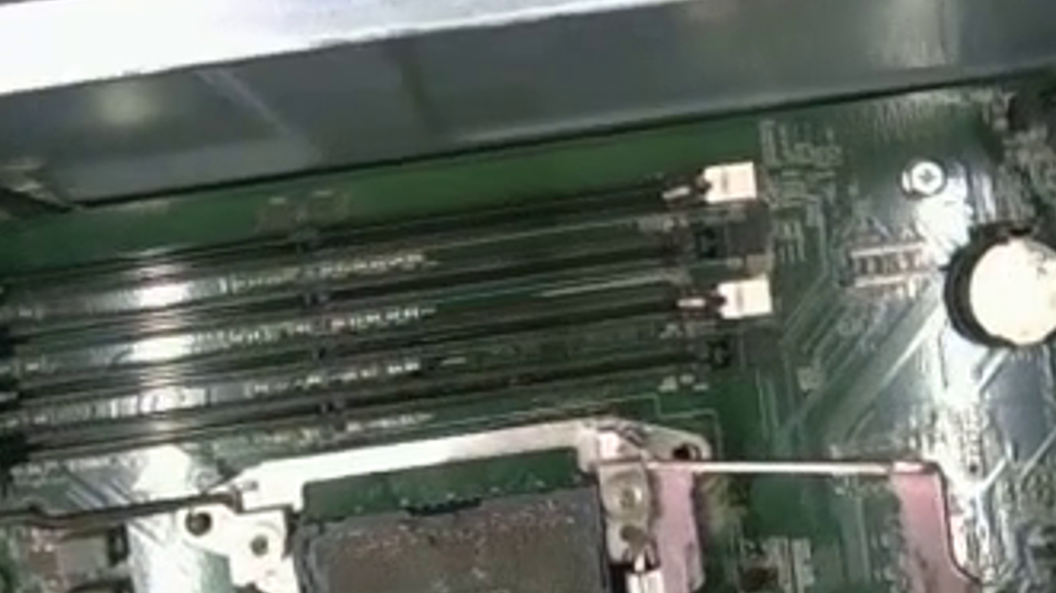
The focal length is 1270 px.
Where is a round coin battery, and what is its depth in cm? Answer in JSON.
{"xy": [1009, 288], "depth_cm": 23.9}
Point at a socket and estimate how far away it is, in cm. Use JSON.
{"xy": [451, 588], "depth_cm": 24.4}
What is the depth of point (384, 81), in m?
0.169
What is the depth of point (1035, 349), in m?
0.245
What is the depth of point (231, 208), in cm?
24.4
